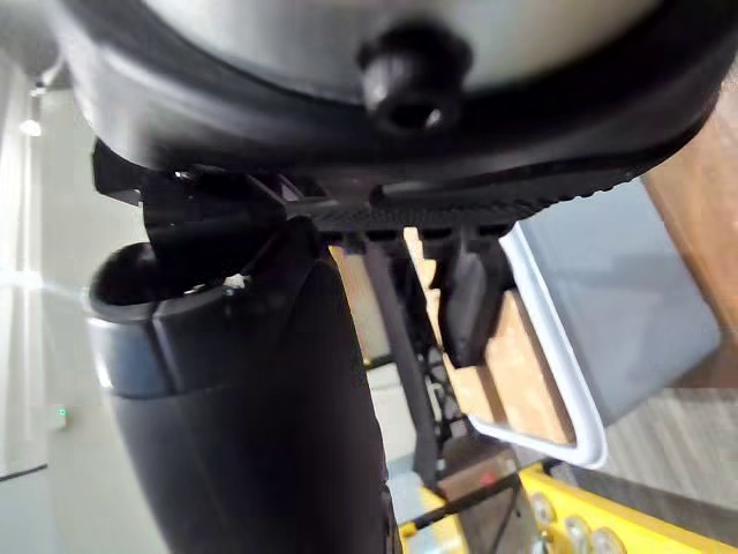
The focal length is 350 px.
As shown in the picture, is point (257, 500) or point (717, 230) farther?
point (717, 230)

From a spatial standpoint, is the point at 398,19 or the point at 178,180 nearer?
the point at 398,19

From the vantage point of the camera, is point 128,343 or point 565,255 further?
point 565,255

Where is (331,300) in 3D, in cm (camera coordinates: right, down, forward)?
(-0.9, 0.4, 7.2)

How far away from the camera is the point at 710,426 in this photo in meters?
0.736

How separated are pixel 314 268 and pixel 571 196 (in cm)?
6.0

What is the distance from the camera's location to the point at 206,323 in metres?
0.051

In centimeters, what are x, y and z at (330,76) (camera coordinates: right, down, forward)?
(-0.6, -2.9, 4.9)

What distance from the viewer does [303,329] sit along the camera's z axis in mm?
64

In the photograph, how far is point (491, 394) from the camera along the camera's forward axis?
606 millimetres

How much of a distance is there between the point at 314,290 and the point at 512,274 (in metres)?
0.448

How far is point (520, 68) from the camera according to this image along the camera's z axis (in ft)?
0.162

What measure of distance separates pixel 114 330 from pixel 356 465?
0.183 feet

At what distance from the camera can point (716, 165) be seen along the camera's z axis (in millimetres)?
599

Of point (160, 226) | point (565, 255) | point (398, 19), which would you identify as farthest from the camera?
point (565, 255)

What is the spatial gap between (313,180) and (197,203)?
2.2 centimetres

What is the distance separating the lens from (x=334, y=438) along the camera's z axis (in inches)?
2.84

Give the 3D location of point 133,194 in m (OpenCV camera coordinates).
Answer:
(-0.045, -0.016, 0.064)

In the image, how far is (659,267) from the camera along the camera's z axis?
542 millimetres

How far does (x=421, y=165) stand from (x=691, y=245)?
712 millimetres

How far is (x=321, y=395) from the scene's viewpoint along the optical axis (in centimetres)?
6.7

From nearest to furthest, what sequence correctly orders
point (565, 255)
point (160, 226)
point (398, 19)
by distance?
1. point (398, 19)
2. point (160, 226)
3. point (565, 255)

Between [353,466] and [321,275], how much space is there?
0.043 metres
